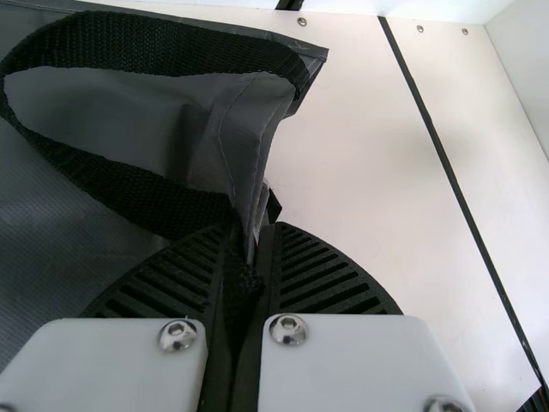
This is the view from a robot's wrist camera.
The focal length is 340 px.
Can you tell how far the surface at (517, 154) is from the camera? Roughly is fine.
I'd estimate 60 cm.
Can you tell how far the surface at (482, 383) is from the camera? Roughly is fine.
I'd estimate 42 cm.
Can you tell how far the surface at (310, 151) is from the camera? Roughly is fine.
I'd estimate 39 cm.
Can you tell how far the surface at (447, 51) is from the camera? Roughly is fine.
I'd estimate 59 cm.
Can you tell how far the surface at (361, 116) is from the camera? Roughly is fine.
I'd estimate 45 cm.
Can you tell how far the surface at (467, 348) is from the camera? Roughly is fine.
I'd estimate 42 cm.
